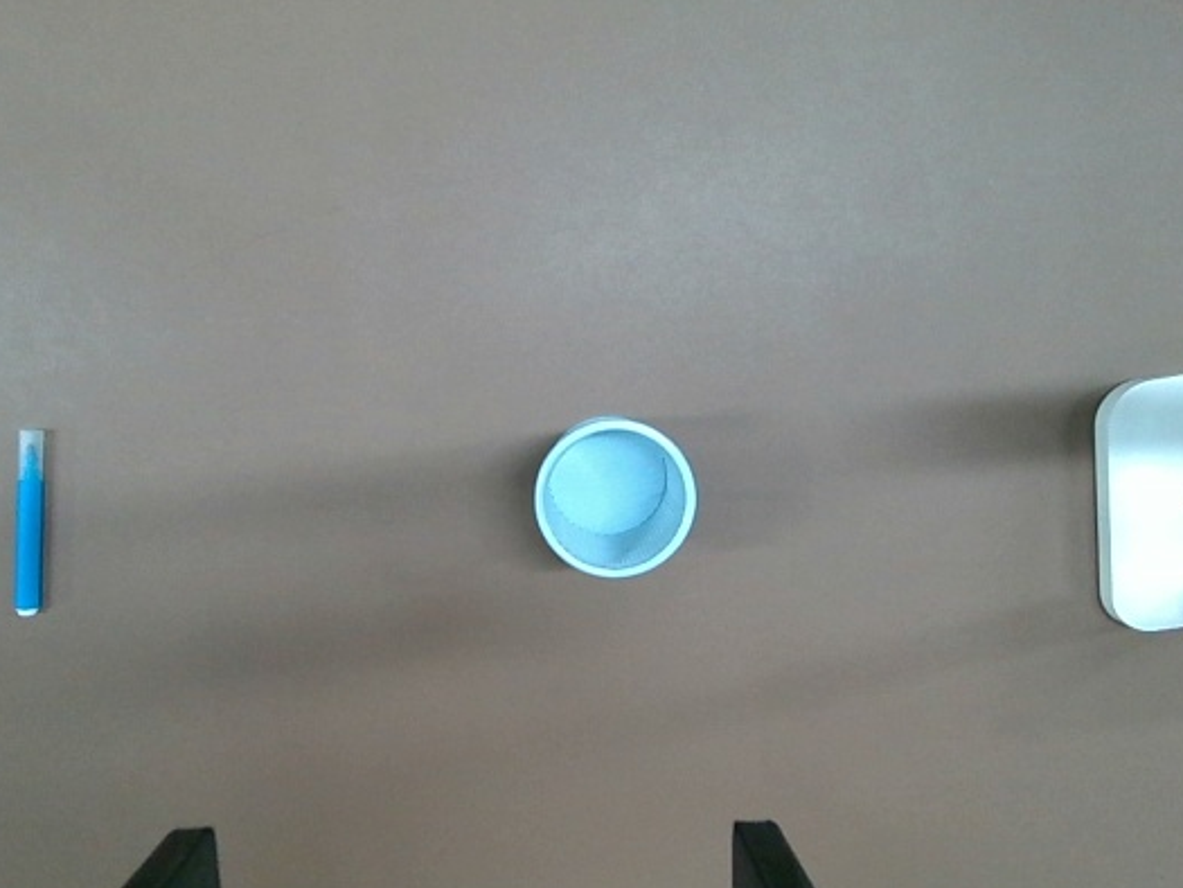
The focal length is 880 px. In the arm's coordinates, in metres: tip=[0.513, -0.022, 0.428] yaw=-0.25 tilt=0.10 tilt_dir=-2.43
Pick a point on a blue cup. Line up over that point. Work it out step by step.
Blue cup: at (616, 496)
Spot straight below the gripper: (544, 508)
Offset right in the image ≈ 0.044 m
Offset up in the image ≈ -0.008 m
Image right, in the arm's axes = (cos(yaw), sin(yaw)) = (cos(-0.25), sin(-0.25)) = (0.969, -0.247)
Image up, in the arm's axes = (-sin(yaw), cos(yaw)) = (0.247, 0.969)
Move = offset right × image right + offset up × image up = 0.044 × (0.969, -0.247) + (-0.008) × (0.247, 0.969) = (0.041, -0.019) m
Goal = tip + move = (0.513, -0.022) + (0.041, -0.019) = (0.554, -0.041) m
Length of the move = √(0.041² + (-0.019)²) = 0.045 m
Lined up to begin with (within 0.02 m)? 0.045 ≥ 0.02, so no
